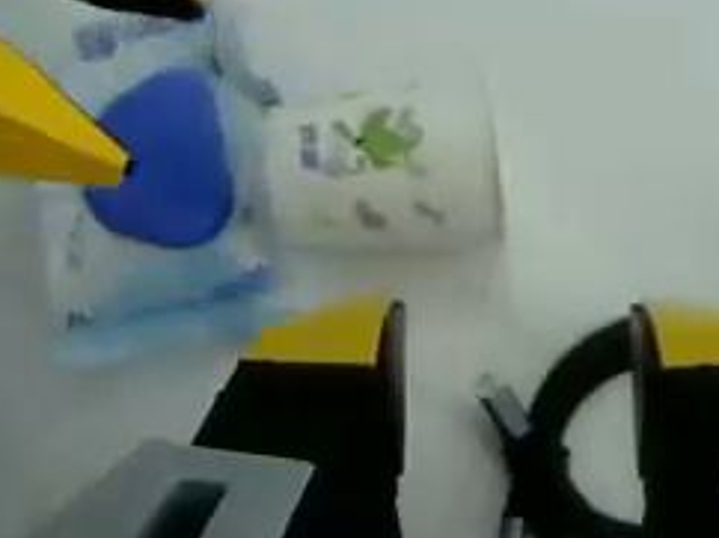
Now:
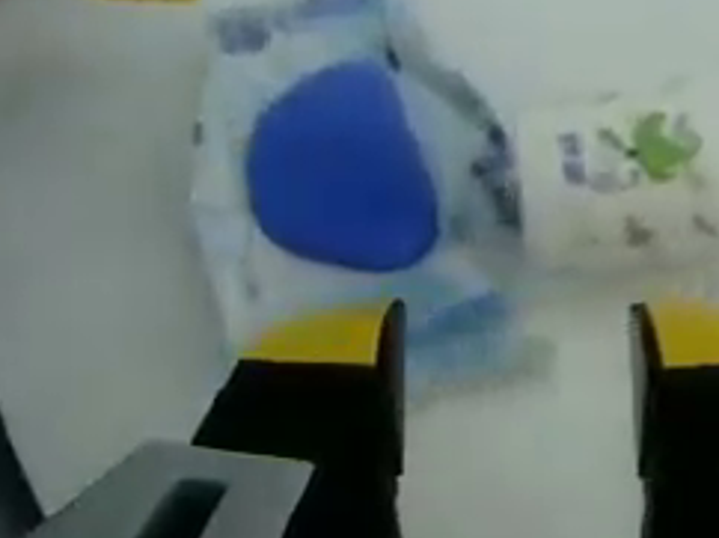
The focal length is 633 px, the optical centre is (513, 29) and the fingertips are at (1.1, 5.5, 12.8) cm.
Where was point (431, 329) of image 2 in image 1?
[210, 299]
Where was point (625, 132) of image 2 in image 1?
[355, 124]
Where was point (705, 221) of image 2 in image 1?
[427, 206]
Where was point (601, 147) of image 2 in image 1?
[334, 136]
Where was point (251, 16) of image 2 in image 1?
[105, 28]
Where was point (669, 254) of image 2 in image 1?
[403, 236]
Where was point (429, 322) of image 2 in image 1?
[212, 293]
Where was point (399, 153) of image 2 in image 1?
[208, 148]
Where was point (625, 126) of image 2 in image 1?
[356, 119]
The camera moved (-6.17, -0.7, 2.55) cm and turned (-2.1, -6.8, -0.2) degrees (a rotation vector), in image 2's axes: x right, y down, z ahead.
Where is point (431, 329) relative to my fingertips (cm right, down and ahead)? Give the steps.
Same point in image 1: (210, 299)
Lens distortion: too large to triangulate
Depth by eye ≈ 18.9 cm
Right of the camera ≈ -2.7 cm
Down from the camera ≈ 9.8 cm
Offset = (right, down, depth) - fingertips = (-2.7, 9.8, 18.9) - (1.1, 5.5, 12.8) = (-3.8, 4.3, 6.1) cm
Is that point where the fingertips would close? no
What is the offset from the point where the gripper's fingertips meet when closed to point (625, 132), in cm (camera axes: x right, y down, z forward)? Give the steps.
Same point in image 1: (355, 124)
Lens distortion: small
Without the rotation = (355, 124) rotated by (2.1, 6.8, 0.2) degrees = (433, 98)
Shift in x = 433 - 625 = -192 px
Pixels from centre = 433 - 513 = -80 px
Depth = (focal length × move right - pixels from centre × move ahead) / shift = (633 × (-6.17) - (-80) × 2.55) / (-192) = (-3905.61 - (-204)) / (-192) = -3701.61 / (-192) = 19.3 cm
Right of the camera = (x - centre x) × depth / focal length = (625 - 513) × 19.3 / 633 = 3.4 cm
Down from the camera = (y - centre y) × depth / focal length = (132 - 29) × 19.3 / 633 = 3.1 cm
Offset = (right, down, depth) - fingertips = (3.4, 3.1, 19.3) - (1.1, 5.5, 12.8) = (2.3, -2.4, 6.5) cm
Is that point where the fingertips would close? no
